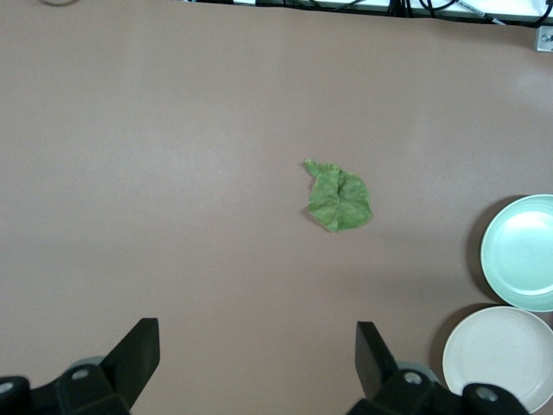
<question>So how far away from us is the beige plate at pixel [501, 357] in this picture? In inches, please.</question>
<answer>about 22.8 inches</answer>
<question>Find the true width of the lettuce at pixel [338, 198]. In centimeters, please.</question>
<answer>about 10.2 centimeters</answer>
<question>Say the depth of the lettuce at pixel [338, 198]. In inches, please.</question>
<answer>about 22.8 inches</answer>
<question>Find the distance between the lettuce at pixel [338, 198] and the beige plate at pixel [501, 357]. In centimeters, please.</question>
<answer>about 39.9 centimeters</answer>
